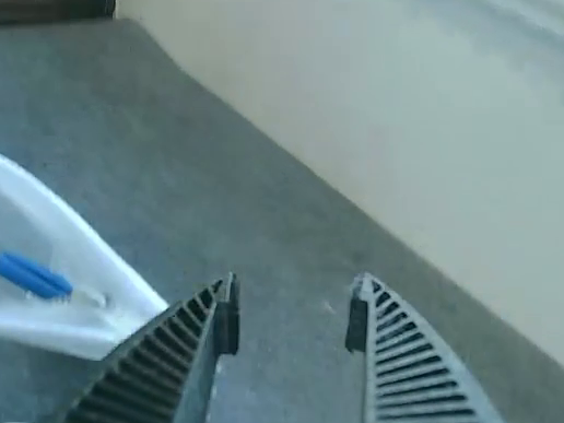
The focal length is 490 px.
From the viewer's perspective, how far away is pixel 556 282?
41.7cm

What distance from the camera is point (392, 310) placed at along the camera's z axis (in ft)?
0.37

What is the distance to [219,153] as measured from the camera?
1.708 feet

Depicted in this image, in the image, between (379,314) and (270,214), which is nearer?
(379,314)

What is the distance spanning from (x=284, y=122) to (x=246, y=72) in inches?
2.94

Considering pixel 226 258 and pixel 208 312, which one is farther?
pixel 226 258

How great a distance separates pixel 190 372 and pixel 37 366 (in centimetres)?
26.0

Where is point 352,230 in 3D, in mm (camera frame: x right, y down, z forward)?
(70, 18, 493)

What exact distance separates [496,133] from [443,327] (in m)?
0.17

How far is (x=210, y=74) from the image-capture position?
596 mm

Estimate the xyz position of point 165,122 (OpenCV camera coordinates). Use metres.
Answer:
(-0.126, -0.096, 0.530)

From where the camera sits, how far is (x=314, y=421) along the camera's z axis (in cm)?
33.8

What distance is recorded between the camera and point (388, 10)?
1.374 ft

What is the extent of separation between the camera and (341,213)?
1.664 ft

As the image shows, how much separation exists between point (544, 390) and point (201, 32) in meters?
0.51

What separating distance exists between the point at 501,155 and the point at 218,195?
25.1 centimetres

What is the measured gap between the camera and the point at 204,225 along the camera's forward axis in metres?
0.44

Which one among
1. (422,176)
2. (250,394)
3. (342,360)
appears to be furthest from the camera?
(422,176)

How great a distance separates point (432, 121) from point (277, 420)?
0.897 feet

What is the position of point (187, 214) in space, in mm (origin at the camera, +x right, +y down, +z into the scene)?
(-85, 3, 441)

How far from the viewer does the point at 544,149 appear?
1.242ft

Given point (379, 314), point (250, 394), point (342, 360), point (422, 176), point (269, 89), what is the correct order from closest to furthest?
point (379, 314) < point (250, 394) < point (342, 360) < point (422, 176) < point (269, 89)
